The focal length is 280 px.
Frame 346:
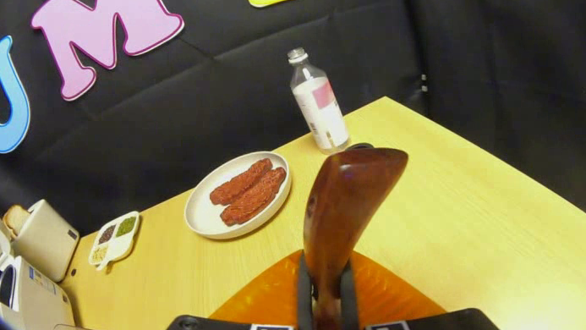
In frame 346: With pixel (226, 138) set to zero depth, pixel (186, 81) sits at -9.6 cm.
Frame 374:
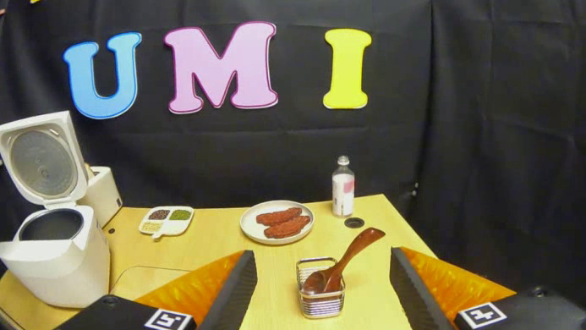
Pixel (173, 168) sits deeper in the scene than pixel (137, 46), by 18.9 cm.
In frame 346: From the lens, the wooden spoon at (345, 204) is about 9.3 cm away.
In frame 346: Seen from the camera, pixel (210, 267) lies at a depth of 33.9 cm.
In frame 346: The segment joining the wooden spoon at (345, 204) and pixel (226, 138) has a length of 59.3 cm.
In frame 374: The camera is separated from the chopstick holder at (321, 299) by 39.4 cm.
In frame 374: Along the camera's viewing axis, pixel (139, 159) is 85.6 cm out.
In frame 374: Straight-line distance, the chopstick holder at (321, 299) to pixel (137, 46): 92.8 cm.
